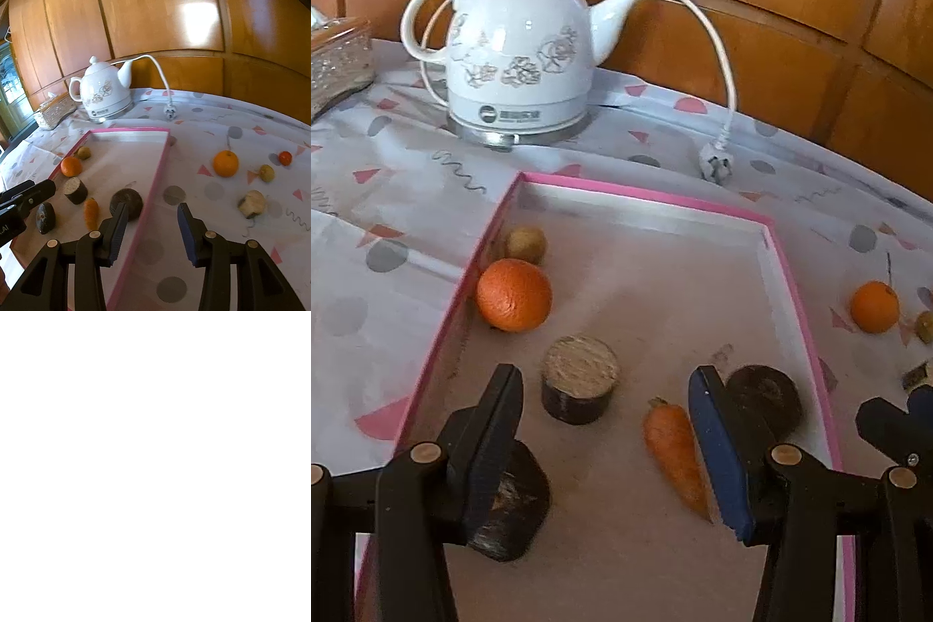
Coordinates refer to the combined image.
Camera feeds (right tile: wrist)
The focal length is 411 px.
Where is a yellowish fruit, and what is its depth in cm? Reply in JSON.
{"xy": [929, 326], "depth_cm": 26.3}
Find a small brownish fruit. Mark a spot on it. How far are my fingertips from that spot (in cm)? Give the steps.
Where the fingertips would meet: at (602, 370), depth ≈ 13.1 cm
Small brownish fruit: at (525, 245), depth ≈ 23.8 cm
Forward = object depth − fingertip depth = 23.8 − 13.1 = 10.7 cm
Right of the fingertips ≈ -4.5 cm
Down from the fingertips ≈ -4.5 cm
Total distance = √(forward² + right² + down²) = √(10.7² + (-4.5)² + (-4.5)²) = 12.4 cm
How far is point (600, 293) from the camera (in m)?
0.245
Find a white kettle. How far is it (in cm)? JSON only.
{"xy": [518, 53], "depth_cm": 31.1}
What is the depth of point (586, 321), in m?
0.228
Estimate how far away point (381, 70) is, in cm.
47.2
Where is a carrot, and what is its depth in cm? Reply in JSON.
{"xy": [675, 455], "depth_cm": 16.1}
